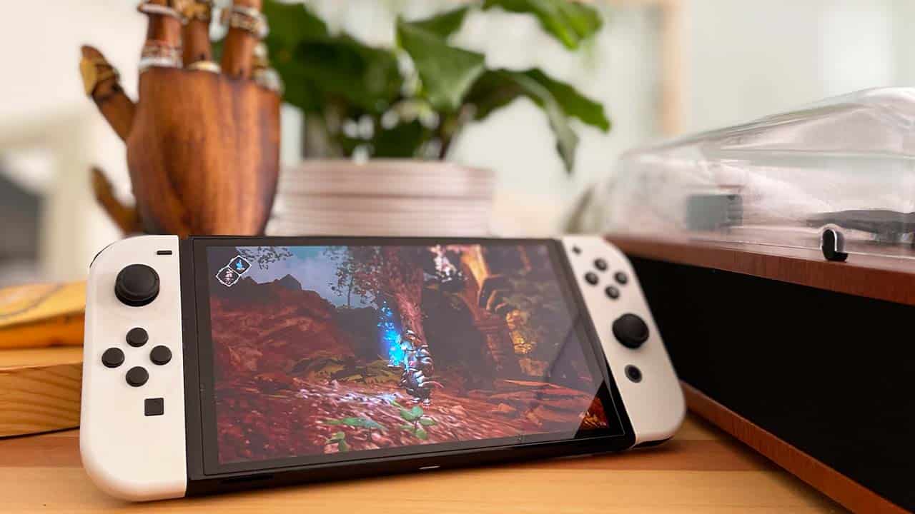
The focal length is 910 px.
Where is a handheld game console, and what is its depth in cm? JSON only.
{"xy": [372, 387], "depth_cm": 36.6}
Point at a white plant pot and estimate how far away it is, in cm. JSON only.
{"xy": [382, 199], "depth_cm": 52.4}
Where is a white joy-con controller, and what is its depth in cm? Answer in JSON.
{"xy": [134, 371], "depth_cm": 34.0}
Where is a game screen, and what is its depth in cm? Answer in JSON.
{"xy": [397, 348], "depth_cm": 38.0}
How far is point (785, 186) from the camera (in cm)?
37.3
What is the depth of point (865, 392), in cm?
32.2
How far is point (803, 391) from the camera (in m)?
0.352
